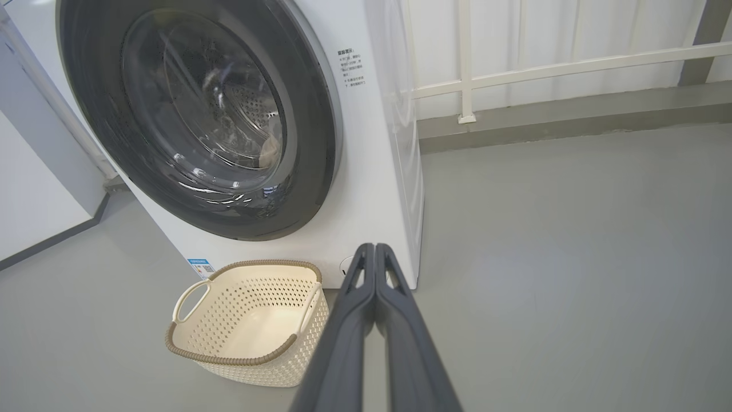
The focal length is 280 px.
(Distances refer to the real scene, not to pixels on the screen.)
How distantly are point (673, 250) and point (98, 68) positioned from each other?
106.1 cm

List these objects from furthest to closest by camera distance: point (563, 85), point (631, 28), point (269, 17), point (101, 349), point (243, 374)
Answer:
1. point (563, 85)
2. point (631, 28)
3. point (101, 349)
4. point (243, 374)
5. point (269, 17)

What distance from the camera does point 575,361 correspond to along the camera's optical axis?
0.412m

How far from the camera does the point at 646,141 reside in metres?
0.878

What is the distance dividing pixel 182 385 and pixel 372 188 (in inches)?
21.22

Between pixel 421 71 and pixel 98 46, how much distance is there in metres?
0.906

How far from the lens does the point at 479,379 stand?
0.425 m

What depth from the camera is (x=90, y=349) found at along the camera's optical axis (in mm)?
667

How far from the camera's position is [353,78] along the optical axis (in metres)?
0.363

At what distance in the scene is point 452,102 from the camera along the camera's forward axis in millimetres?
1069

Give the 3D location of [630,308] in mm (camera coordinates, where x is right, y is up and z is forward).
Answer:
(448, -176, 455)

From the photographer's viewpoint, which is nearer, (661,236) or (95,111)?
(95,111)

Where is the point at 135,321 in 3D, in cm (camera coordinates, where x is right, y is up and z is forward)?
(-59.8, -30.7, 71.5)

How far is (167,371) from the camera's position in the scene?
57.3cm

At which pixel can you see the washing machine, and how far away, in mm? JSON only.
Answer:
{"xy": [377, 189], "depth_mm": 453}

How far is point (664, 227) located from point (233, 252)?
3.072 feet

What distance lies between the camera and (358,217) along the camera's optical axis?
1.620 ft

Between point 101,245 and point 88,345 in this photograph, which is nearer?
point 88,345
